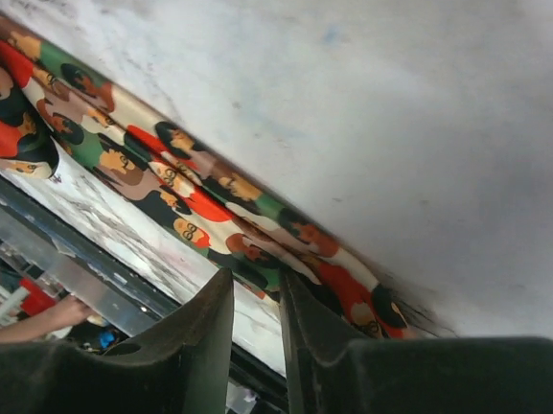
quick check: the printed fabric seen at x=34, y=101 left or right of the tool tip
A. left B. right
A. left
Along the approach direction, how far is the printed fabric seen at x=34, y=101 past the fingertips?
A. 25 mm B. 49 mm
B. 49 mm
